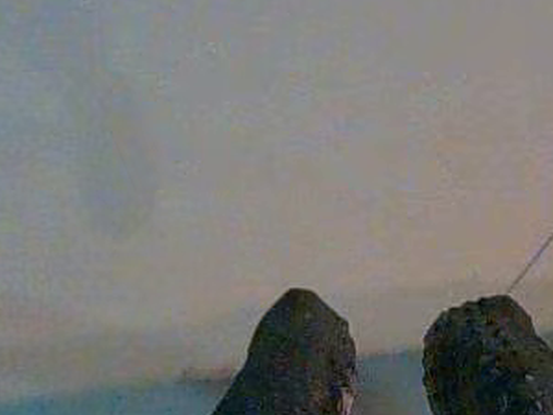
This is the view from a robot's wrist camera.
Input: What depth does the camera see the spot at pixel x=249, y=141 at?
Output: 306 mm
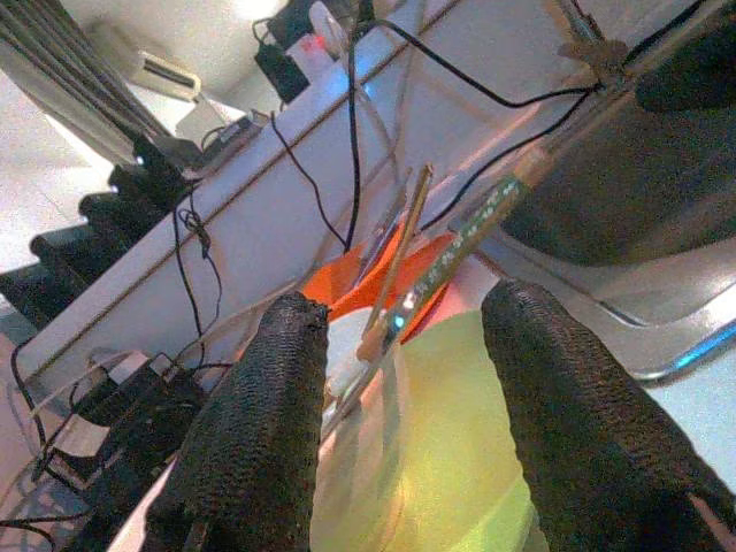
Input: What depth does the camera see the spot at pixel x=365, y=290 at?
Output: 343 mm
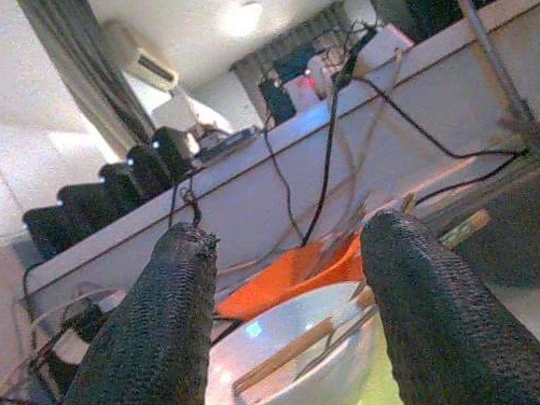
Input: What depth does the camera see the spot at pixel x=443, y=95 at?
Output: 669 mm
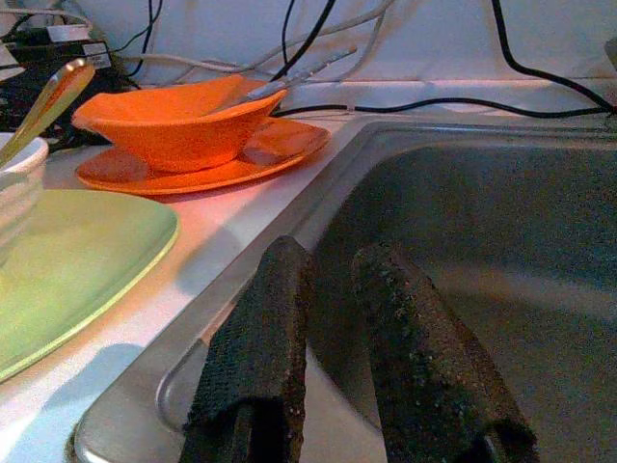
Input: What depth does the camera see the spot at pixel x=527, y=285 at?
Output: 405 mm
